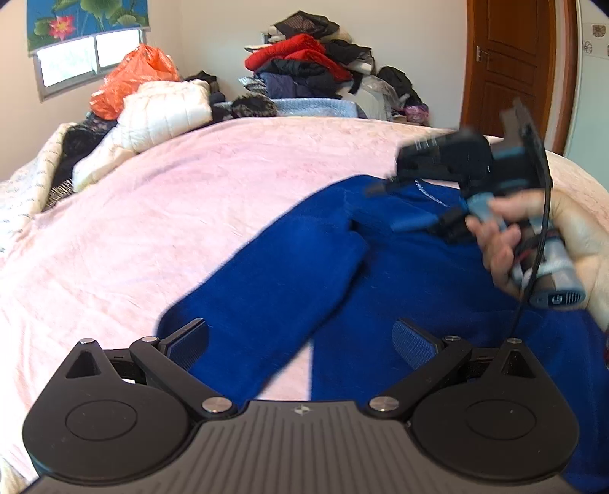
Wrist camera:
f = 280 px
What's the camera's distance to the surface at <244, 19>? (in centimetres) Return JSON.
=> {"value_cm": 192}
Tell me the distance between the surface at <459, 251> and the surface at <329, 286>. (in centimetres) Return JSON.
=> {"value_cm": 17}
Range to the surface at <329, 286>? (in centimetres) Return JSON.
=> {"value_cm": 26}
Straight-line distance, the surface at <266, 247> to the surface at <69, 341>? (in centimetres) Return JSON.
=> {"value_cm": 25}
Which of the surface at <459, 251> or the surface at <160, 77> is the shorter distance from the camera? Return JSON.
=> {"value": "surface at <459, 251>"}
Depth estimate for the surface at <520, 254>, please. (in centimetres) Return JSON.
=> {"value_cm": 18}
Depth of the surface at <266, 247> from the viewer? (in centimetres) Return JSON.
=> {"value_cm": 32}
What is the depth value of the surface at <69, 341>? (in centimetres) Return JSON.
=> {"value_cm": 21}
